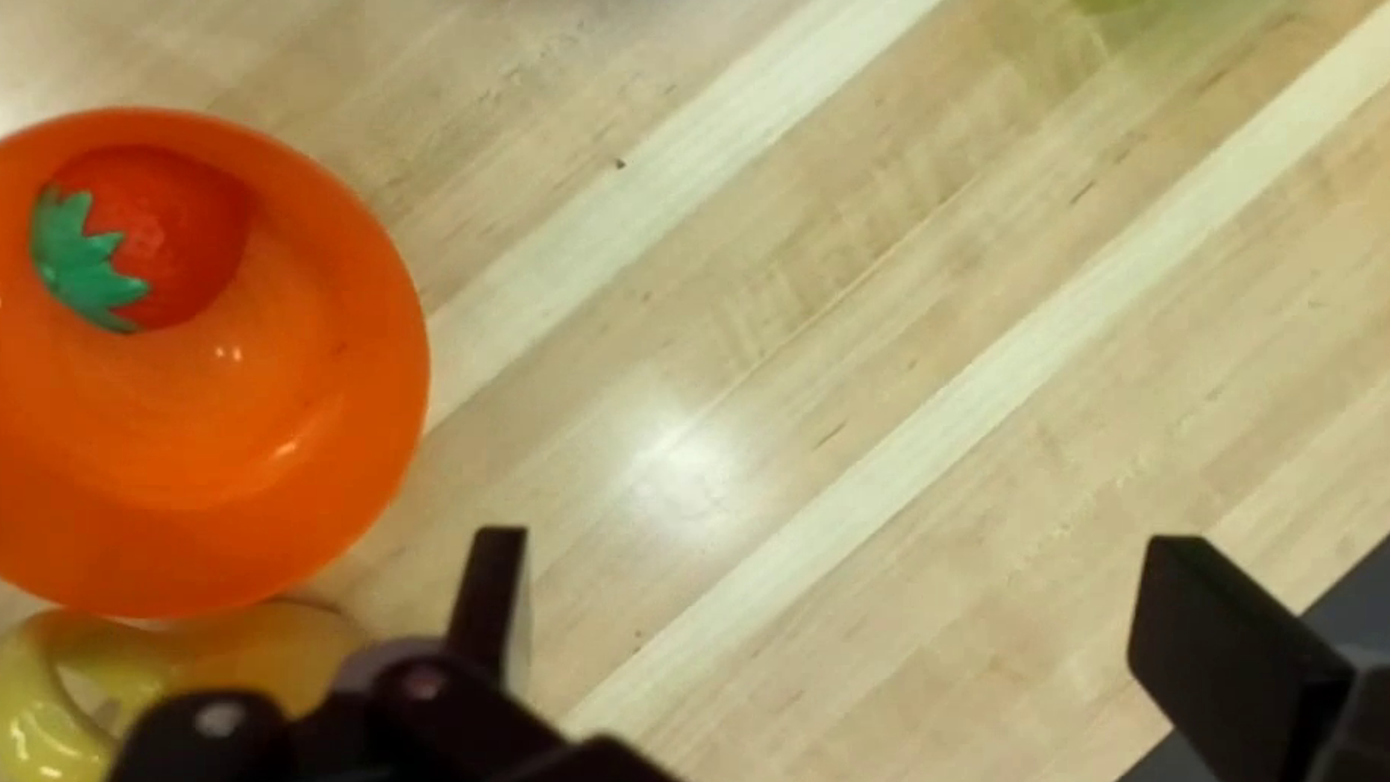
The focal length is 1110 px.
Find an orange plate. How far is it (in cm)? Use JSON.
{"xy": [156, 466], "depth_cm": 29.4}
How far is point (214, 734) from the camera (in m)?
0.102
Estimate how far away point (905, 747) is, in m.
0.406
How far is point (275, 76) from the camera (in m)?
0.282
